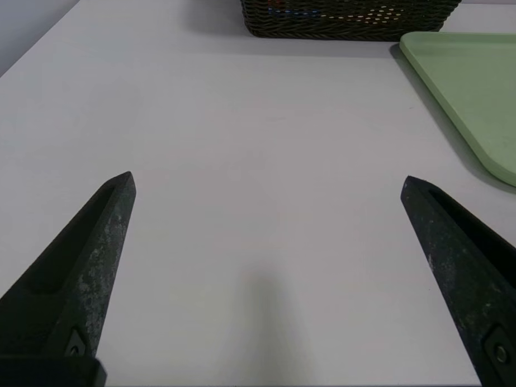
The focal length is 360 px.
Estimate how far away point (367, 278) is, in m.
0.201
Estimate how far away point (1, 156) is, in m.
0.271
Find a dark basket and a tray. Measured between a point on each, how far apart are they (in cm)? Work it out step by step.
Dark basket: pixel (353, 16), depth ≈ 41.1 cm
Tray: pixel (515, 97), depth ≈ 34.2 cm
Difference in the image plane ≈ 17.5 cm
Depth difference = 41.1 - 34.2 = 6.9 cm
Total distance = √(difference in the image plane² + depth difference²) = √(17.5² + 6.9²) = 18.8 cm
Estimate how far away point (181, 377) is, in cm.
16.2
